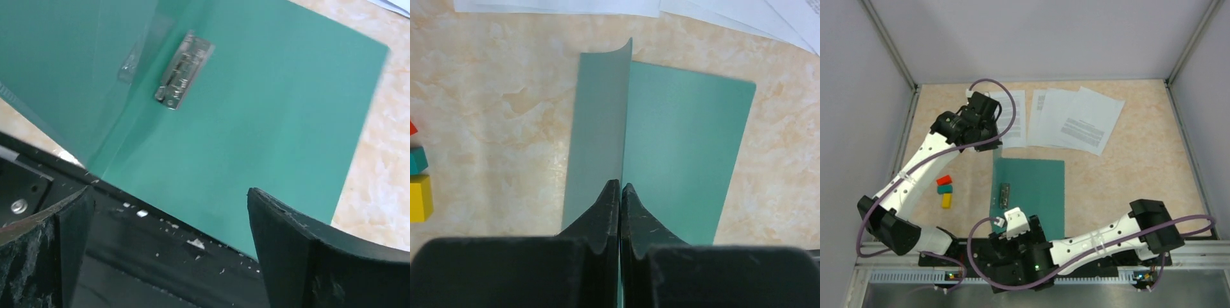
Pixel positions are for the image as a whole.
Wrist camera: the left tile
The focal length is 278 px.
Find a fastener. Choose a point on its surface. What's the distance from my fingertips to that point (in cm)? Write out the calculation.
Where the fingertips would meet: pixel (170, 194), depth ~ 14.9 cm
Fastener: pixel (183, 71), depth ~ 32.4 cm
Forward = object depth - fingertip depth = 32.4 - 14.9 = 17.5 cm
Right of the fingertips ~ 1.1 cm
Down from the fingertips ~ -12.0 cm
Distance = sqrt(forward**2 + right**2 + down**2) = sqrt(17.5**2 + 1.1**2 + (-12.0)**2) = 21.2 cm
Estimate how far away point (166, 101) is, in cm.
31.3
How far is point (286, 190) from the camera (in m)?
0.293
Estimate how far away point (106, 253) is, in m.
0.267
